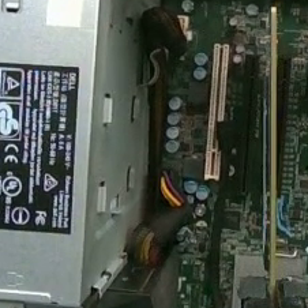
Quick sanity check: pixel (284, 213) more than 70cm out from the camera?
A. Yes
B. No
B
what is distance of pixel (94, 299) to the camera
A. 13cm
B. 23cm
B
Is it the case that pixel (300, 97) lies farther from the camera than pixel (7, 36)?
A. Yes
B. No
A
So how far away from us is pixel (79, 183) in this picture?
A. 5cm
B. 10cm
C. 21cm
C
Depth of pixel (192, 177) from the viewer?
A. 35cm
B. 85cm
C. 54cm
A
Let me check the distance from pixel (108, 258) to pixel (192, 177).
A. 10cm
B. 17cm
A
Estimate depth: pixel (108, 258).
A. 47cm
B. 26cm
B
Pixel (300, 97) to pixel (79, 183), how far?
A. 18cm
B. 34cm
A
